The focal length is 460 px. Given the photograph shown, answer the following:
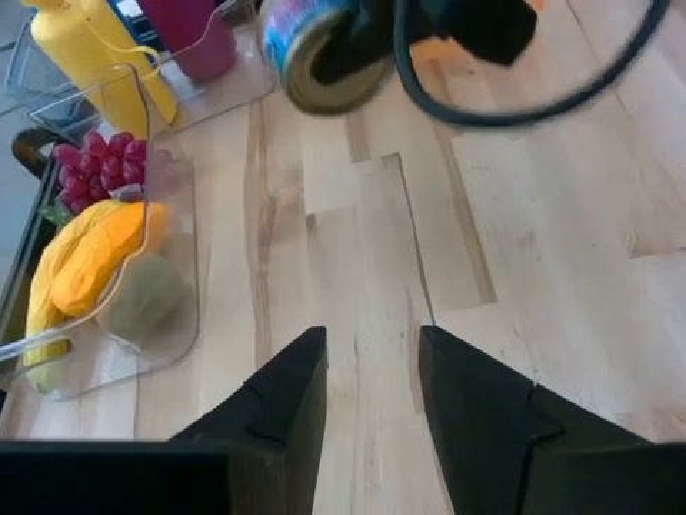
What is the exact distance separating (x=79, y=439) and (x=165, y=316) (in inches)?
4.31

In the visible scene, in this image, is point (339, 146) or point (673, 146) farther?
point (339, 146)

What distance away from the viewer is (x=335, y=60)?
0.269 m

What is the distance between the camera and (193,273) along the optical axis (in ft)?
1.290

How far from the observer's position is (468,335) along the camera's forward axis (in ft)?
0.999

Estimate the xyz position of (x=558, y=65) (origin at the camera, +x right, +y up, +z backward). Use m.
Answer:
(0.186, 0.167, -0.404)

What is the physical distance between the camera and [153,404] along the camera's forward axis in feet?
1.116

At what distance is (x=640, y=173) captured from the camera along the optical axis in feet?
1.084

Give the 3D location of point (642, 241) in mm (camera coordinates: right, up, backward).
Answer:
(196, 11, -305)

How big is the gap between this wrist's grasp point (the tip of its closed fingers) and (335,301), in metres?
0.235

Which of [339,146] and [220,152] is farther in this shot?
[220,152]

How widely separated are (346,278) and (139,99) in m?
0.284

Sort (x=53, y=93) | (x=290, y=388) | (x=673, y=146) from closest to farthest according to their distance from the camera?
(x=290, y=388)
(x=673, y=146)
(x=53, y=93)

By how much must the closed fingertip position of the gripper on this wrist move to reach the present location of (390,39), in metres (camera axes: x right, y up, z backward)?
(0.019, 0.143, -0.151)

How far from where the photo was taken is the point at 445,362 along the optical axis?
8.7 cm

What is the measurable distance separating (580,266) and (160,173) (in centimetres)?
37.7

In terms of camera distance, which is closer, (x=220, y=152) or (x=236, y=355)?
(x=236, y=355)

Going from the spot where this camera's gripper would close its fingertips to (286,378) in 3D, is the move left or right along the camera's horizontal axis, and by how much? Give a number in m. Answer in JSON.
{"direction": "left", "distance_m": 0.017}

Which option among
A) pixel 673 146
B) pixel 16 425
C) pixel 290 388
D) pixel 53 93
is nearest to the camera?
pixel 290 388

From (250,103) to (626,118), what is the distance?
1.141 ft

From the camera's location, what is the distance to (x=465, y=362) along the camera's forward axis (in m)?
0.085

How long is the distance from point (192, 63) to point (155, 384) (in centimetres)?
35.6

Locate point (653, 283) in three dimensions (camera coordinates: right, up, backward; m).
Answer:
(0.193, -0.016, -0.290)

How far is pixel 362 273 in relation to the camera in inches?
13.76

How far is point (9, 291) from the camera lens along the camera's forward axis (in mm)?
424

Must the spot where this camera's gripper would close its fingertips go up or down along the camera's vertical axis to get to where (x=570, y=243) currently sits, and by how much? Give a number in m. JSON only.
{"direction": "up", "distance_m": 0.029}

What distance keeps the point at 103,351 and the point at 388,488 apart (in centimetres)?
25.3
